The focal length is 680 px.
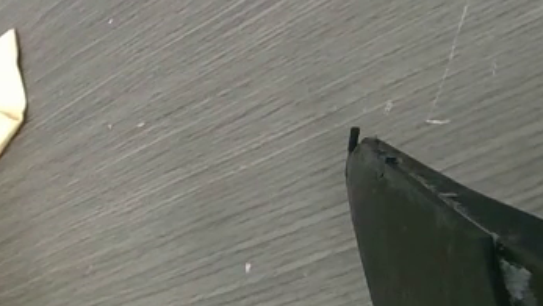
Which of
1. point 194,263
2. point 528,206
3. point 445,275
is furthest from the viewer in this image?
point 194,263

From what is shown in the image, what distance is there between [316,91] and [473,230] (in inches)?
7.20

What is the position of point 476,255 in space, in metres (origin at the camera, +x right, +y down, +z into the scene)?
(0.027, 0.013, 0.098)

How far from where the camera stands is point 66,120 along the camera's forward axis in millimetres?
357

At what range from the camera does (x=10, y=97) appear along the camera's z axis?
38.1 centimetres

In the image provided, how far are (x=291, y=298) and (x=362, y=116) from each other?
2.97 inches

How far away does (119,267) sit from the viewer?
0.32 meters

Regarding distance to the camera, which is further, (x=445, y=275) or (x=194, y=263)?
(x=194, y=263)

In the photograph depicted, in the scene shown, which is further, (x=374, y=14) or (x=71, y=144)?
(x=71, y=144)

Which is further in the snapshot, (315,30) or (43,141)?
(43,141)

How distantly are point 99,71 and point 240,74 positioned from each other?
0.303 feet

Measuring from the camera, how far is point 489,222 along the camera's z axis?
4.05 inches

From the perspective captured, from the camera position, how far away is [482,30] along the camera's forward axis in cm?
24.6

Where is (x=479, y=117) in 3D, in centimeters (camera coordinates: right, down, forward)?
(6.9, -1.3, 24.4)

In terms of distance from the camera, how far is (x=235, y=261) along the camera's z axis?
0.947 ft

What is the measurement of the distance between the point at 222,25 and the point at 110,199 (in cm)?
10.3

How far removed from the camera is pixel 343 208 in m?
0.27

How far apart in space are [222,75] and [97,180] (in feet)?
0.29

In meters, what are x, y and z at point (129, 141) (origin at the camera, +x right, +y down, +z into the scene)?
(-0.071, -0.006, 0.330)

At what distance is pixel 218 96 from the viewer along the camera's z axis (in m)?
0.30

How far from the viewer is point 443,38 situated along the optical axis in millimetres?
254

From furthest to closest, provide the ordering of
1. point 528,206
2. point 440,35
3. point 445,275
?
point 440,35 > point 528,206 > point 445,275
